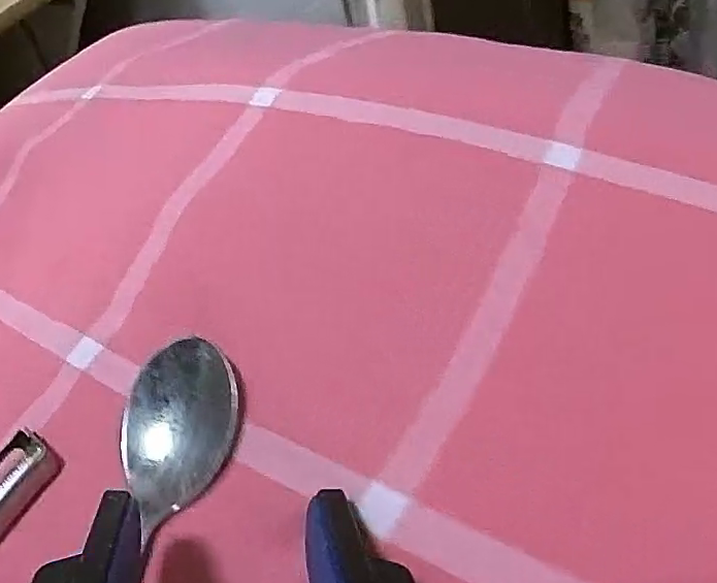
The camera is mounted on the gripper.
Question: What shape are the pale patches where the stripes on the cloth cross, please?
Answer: They are roughly square, four-sided patches.

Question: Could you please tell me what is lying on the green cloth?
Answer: The cloth is actually pink with paler stripes, and a metal spoon and part of another metal utensil are lying on it.

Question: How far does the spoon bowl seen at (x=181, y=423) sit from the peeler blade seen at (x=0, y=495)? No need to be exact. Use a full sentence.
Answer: The distance of the peeler blade seen at (x=0, y=495) from the spoon bowl seen at (x=181, y=423) is about 5 centimetres.

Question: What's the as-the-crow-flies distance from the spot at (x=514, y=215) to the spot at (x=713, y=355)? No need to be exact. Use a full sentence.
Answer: Measured in 3D, the distance from the spot at (x=514, y=215) to the spot at (x=713, y=355) is 6 centimetres.

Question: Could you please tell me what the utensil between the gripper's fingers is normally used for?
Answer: It is a spoon, normally used for eating, stirring or scooping food.

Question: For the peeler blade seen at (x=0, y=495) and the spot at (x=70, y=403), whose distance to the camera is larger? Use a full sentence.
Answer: In this photo, of the peeler blade seen at (x=0, y=495) and the spot at (x=70, y=403), the more distant one is the spot at (x=70, y=403).

